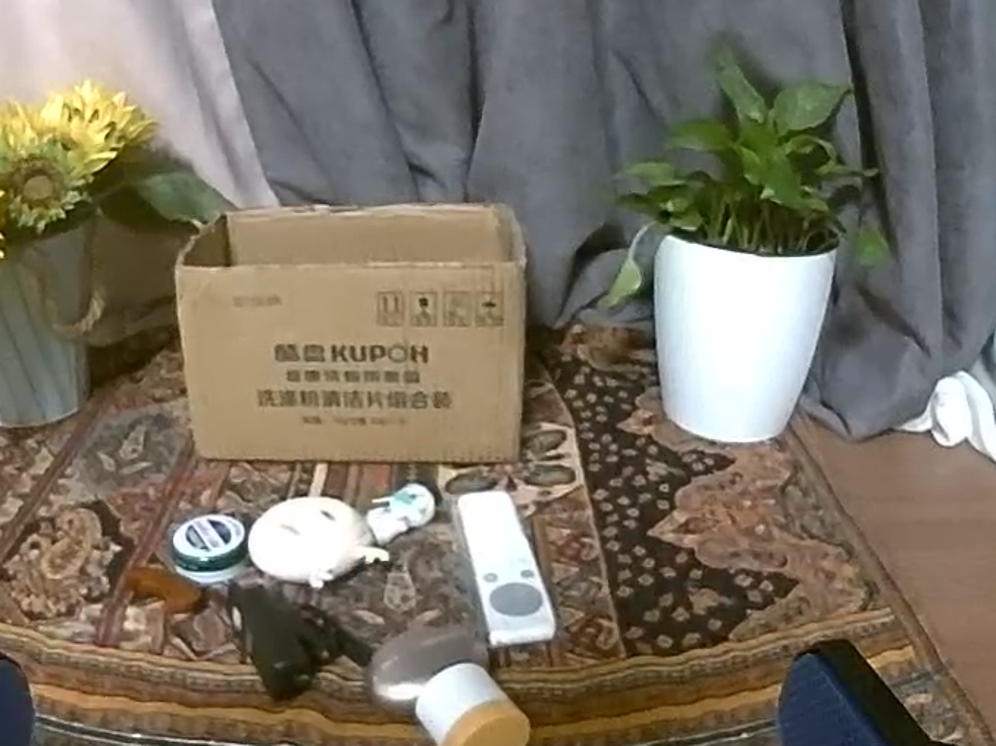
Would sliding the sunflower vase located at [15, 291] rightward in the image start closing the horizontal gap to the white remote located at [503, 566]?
Yes

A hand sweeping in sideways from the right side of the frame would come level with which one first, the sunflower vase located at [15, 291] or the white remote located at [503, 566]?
The white remote

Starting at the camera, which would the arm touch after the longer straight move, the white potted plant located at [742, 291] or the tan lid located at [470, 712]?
The white potted plant

